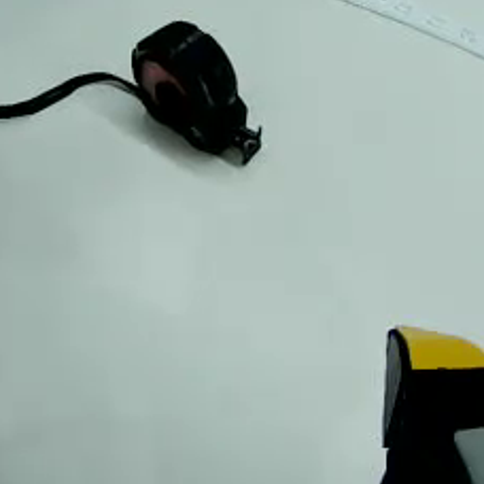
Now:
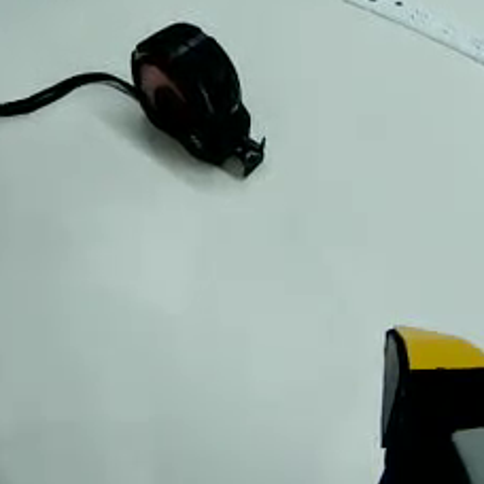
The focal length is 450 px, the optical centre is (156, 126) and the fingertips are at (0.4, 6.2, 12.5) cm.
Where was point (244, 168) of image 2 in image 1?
[243, 156]
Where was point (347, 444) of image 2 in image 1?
[348, 442]
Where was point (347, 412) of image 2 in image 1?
[349, 409]
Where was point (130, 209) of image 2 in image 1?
[131, 205]
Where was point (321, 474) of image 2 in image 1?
[322, 472]
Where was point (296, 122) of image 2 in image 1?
[294, 116]
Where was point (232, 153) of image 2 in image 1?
[231, 143]
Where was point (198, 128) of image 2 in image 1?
[198, 120]
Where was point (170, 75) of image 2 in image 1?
[171, 70]
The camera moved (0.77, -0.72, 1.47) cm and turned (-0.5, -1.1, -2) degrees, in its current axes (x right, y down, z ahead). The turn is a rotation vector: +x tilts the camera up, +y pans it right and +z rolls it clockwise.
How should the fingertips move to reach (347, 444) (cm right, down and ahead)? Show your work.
Match in image 1: (348, 442)
Lens distortion: too large to triangulate
Estimated depth ≈ 18.3 cm
Right of the camera ≈ 10.3 cm
Down from the camera ≈ 17.3 cm
From the fingertips = (right, down, depth) - fingertips = (10.3, 17.3, 18.3) - (0.4, 6.2, 12.5) = (9.9, 11.1, 5.8) cm
Between the fingers? no
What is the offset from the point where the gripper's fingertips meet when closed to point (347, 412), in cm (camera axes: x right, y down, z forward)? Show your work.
Match in image 1: (349, 409)
Lens distortion: too large to triangulate
Estimated depth ≈ 19.6 cm
Right of the camera ≈ 10.5 cm
Down from the camera ≈ 15.9 cm
From the fingertips = (right, down, depth) - fingertips = (10.5, 15.9, 19.6) - (0.4, 6.2, 12.5) = (10.1, 9.7, 7.1) cm
Between the fingers? no
